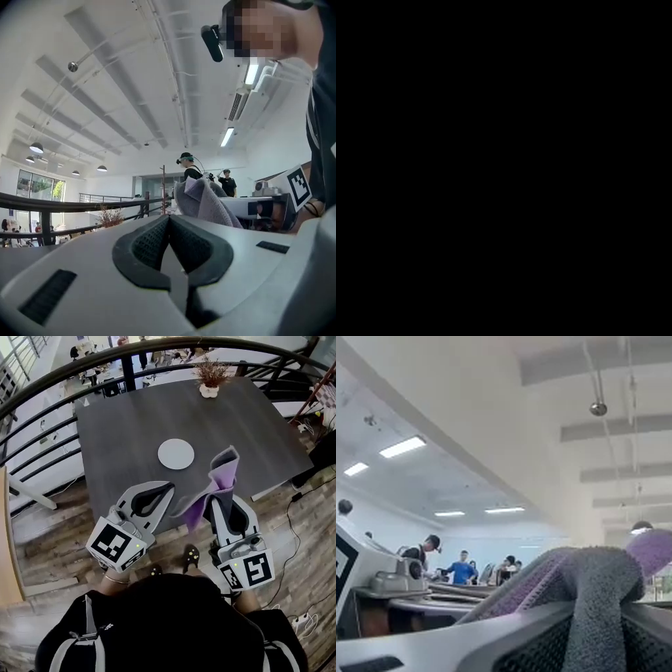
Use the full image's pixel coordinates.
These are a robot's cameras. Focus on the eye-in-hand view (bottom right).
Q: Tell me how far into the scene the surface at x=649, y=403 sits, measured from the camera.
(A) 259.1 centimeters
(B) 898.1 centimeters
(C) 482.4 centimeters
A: A
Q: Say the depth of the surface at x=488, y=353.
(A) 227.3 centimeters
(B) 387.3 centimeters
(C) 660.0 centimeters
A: A
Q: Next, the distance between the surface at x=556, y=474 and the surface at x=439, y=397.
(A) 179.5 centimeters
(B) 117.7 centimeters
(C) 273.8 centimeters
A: C
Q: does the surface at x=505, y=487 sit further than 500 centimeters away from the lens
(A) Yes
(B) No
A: B
